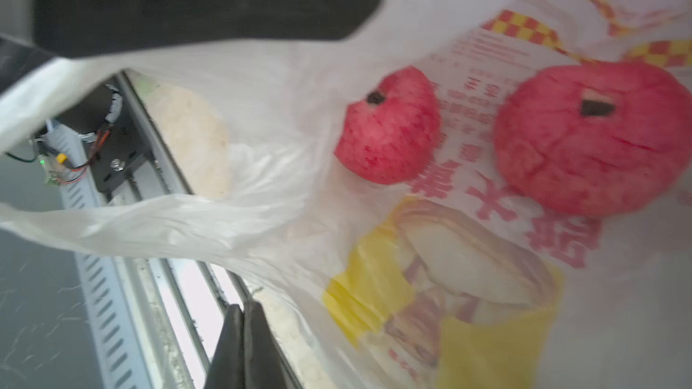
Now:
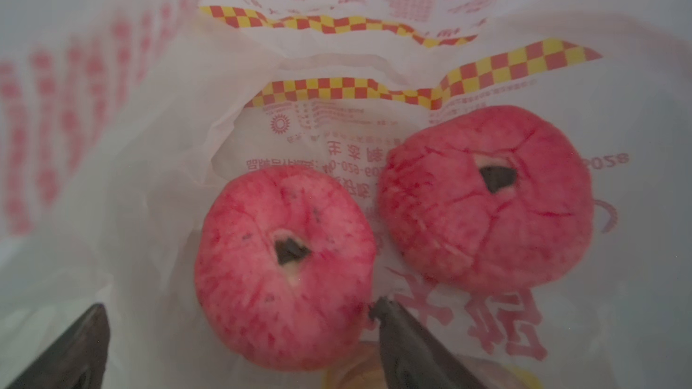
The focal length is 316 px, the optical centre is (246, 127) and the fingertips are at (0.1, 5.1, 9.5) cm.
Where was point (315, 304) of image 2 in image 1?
[378, 119]
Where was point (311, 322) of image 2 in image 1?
[374, 127]
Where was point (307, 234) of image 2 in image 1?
[386, 89]
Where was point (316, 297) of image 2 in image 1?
[380, 117]
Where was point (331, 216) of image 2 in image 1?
[403, 81]
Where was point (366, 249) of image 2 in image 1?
[418, 102]
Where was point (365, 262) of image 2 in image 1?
[415, 106]
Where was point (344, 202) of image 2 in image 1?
[415, 77]
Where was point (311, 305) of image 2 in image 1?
[376, 120]
